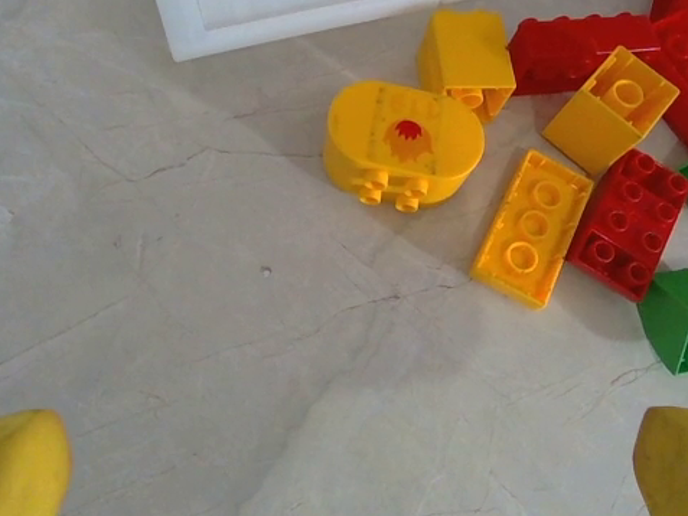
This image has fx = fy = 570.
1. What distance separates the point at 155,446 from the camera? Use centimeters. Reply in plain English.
The estimated depth of the point at 155,446 from the camera is 20.9 cm.
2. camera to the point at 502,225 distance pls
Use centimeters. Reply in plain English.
Relative to the camera, the point at 502,225 sits at a depth of 23.8 cm.
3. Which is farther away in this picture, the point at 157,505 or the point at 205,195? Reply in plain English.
Between the point at 157,505 and the point at 205,195, the greater distance from the camera belongs to the point at 205,195.
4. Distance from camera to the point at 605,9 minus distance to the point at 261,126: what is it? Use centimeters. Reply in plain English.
The point at 605,9 sits deeper in the scene than the point at 261,126, by 4.1 cm.
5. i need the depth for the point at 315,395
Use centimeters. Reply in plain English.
The point at 315,395 appears at a camera distance of 22.0 cm.
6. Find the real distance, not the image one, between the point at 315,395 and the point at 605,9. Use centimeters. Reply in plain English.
The distance separating the point at 315,395 and the point at 605,9 is roughly 24.7 cm.
